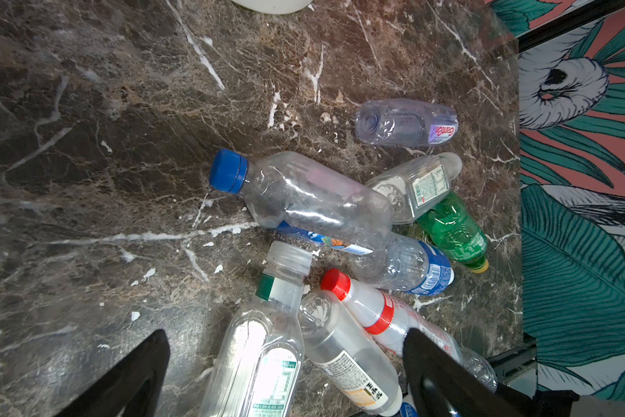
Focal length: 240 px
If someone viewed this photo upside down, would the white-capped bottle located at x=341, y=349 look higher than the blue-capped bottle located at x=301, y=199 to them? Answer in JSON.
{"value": "yes"}
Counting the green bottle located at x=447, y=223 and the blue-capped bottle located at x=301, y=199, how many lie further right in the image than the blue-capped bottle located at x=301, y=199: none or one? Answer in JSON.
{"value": "one"}
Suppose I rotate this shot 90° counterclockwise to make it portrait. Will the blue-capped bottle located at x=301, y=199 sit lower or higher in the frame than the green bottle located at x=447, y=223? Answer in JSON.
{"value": "lower"}
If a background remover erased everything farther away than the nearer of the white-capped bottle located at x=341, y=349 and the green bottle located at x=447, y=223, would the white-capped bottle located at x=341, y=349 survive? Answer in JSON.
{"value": "yes"}
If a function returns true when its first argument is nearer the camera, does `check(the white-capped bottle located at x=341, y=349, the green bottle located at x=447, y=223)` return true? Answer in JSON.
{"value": "yes"}
